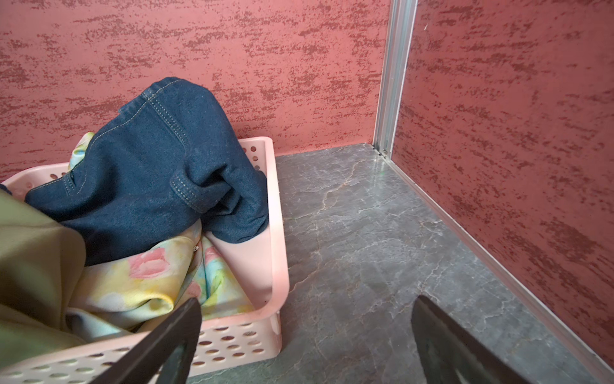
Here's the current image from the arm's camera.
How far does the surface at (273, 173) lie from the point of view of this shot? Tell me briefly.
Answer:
Its depth is about 243 millimetres.
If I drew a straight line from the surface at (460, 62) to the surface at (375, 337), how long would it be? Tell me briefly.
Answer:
About 345 millimetres.
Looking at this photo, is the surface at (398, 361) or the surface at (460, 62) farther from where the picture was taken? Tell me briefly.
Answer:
The surface at (460, 62) is further away.
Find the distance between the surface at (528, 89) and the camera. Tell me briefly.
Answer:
Looks like 229 millimetres.
